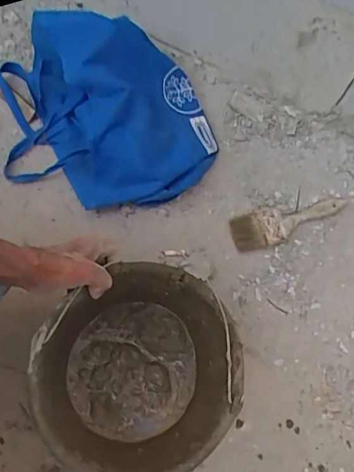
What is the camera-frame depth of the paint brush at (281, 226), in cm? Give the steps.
Edges: (231, 237), (347, 203)
Real size across the view ~ 20.1 cm
Apparent size = sqrt((347 - 231)**2 + (237 - 203)**2) = 121 px
Focal length ~ 460 px
Distance from the camera = focal length * real size / apparent size = 460 * 20.1 / 121 = 76.4 cm
